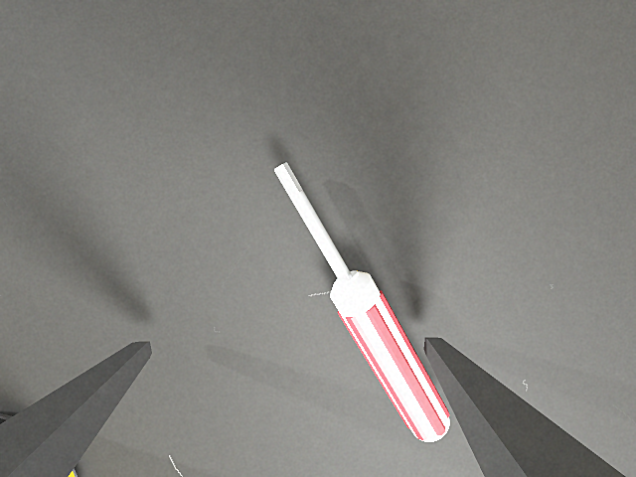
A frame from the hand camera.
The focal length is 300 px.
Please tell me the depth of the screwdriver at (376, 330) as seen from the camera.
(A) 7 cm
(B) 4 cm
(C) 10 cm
C
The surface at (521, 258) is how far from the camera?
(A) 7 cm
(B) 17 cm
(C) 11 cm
C
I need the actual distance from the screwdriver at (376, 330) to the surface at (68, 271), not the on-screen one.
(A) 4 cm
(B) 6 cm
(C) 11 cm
C
